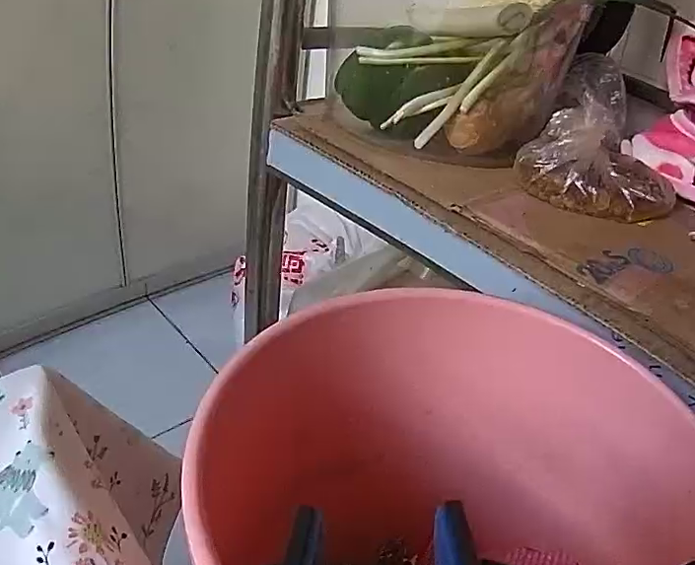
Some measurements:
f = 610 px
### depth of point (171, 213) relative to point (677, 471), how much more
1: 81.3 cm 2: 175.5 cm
1

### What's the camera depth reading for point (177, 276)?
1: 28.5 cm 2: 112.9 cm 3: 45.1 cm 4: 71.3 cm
2

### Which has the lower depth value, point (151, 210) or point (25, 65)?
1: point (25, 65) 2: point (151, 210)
1

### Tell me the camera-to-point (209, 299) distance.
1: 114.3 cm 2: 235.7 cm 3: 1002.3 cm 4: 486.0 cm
1

